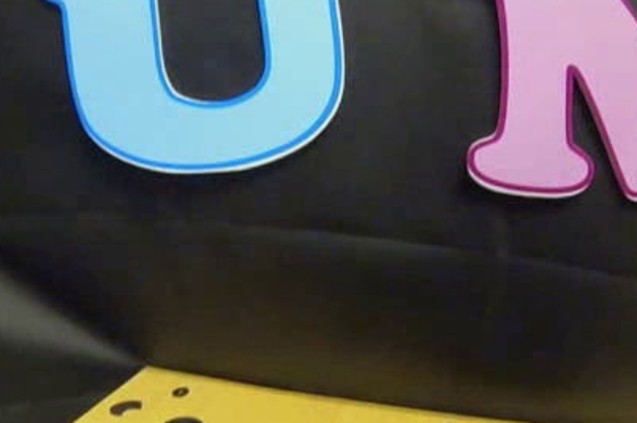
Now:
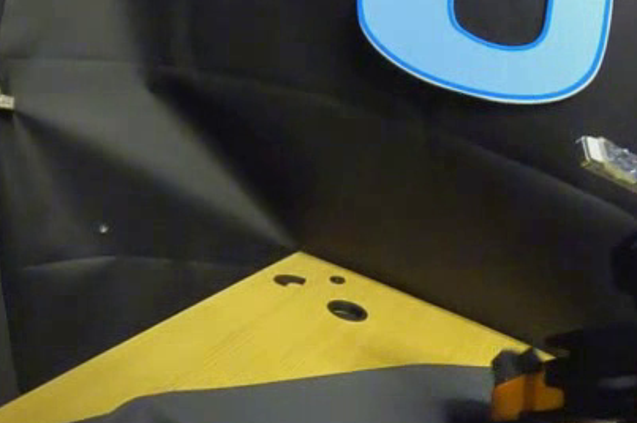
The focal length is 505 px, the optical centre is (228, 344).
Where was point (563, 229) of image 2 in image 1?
[380, 285]
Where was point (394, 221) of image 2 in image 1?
[207, 322]
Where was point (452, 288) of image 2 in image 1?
[295, 373]
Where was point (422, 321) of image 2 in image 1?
[267, 422]
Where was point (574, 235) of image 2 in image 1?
[395, 288]
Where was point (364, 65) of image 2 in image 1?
[110, 170]
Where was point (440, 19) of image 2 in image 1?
[158, 92]
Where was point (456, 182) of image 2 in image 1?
[245, 267]
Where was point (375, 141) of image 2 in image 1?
[152, 246]
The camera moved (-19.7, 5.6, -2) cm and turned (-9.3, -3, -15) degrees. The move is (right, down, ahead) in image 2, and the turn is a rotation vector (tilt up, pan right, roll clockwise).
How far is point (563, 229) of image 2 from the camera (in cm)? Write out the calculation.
Match in image 1: (380, 285)
Lens distortion: too large to triangulate
Depth ≈ 49.6 cm
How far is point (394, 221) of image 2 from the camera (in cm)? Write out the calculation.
Match in image 1: (207, 322)
Lens distortion: too large to triangulate
Depth ≈ 64.8 cm
